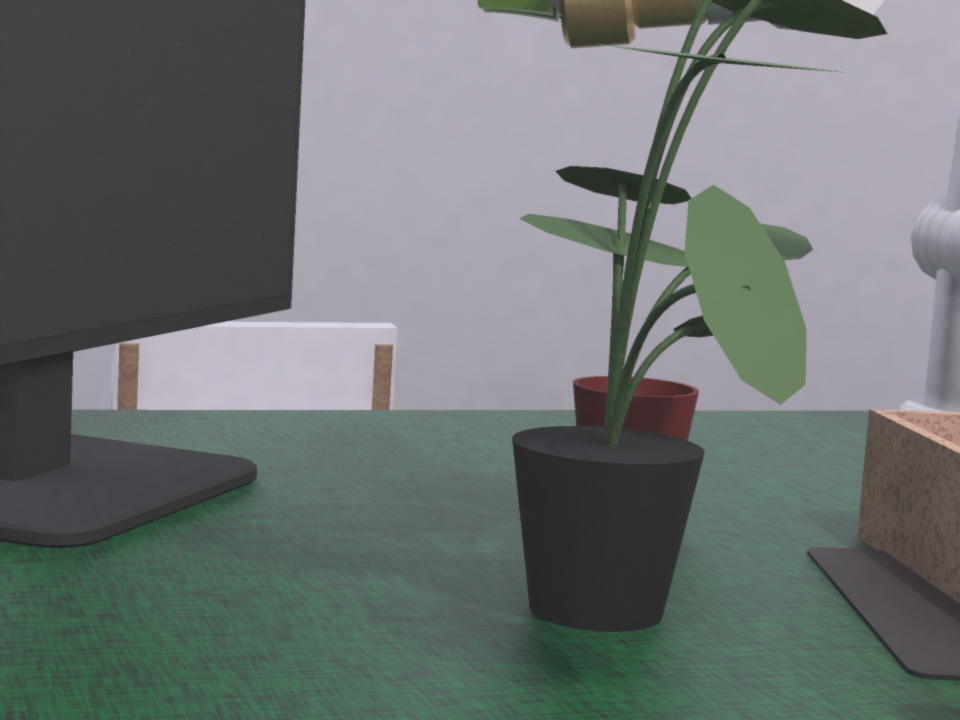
Measured from the camera, the spot at pixel (888, 482) is 0.97 m away.
From the look of it, the spot at pixel (80, 364) is 3.49 m from the camera.
Depth-wise, the spot at pixel (931, 109) exceeds the spot at pixel (18, 699) by 3.52 m.
The distance between the camera and the spot at pixel (289, 224) comes out to 1.25 m.
The distance between the camera and the spot at pixel (270, 376) comes out to 2.56 m.
The direct distance between the spot at pixel (80, 364) and the spot at pixel (18, 699) works out to 2.89 m.
Taking depth into account, the spot at pixel (289, 224) and the spot at pixel (931, 109) are 3.21 m apart.
The estimated depth of the spot at pixel (84, 329) from the camera is 1.01 m.
